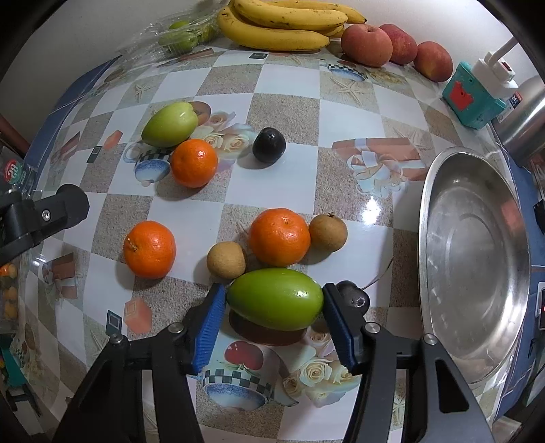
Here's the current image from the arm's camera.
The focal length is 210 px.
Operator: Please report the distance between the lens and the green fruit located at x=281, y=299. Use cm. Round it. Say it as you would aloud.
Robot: Eleven centimetres.
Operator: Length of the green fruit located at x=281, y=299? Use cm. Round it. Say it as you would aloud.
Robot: Five centimetres.
